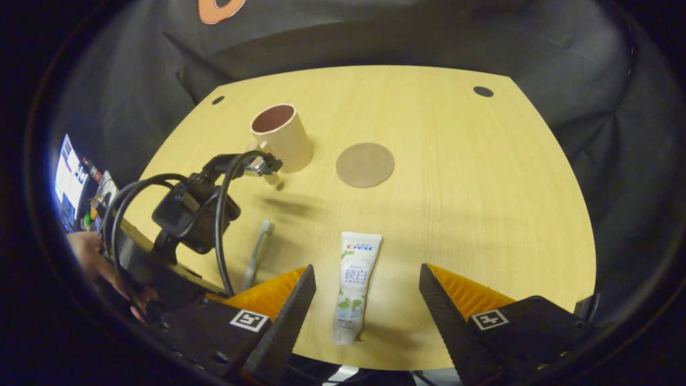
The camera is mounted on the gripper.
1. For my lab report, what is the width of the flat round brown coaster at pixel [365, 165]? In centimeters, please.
Best guess: 9.6 centimeters.
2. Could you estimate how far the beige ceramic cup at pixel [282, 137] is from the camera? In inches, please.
It's roughly 11.3 inches from the lens.
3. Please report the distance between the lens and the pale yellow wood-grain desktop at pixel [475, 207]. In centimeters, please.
27.9 centimeters.
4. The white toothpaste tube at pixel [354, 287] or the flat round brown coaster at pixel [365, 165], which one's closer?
The nearer one is the white toothpaste tube.
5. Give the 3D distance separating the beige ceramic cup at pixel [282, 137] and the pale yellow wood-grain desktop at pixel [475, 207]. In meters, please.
Estimated: 0.302 meters.
